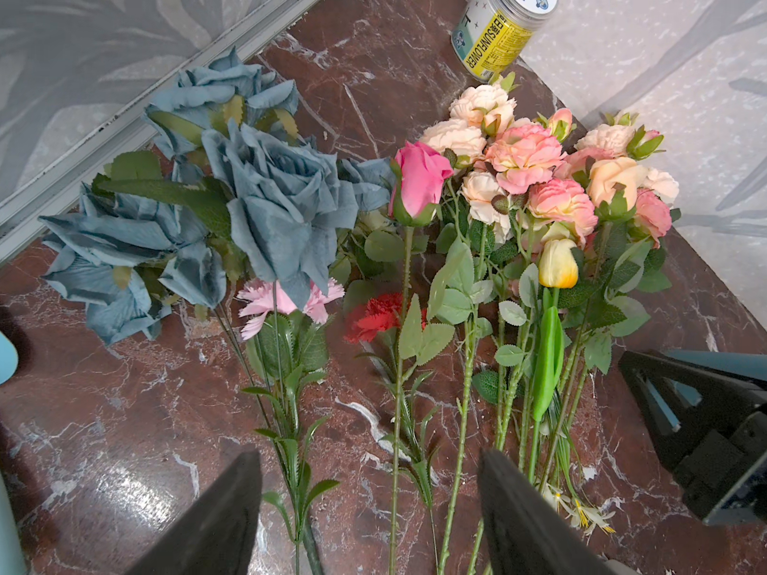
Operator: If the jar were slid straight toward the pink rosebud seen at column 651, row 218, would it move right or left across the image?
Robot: Right
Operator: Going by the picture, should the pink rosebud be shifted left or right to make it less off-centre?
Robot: Left
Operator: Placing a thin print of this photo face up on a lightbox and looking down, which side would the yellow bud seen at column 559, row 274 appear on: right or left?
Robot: Right
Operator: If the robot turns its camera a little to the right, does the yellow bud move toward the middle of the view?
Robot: Yes
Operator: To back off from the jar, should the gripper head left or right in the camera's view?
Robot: Left
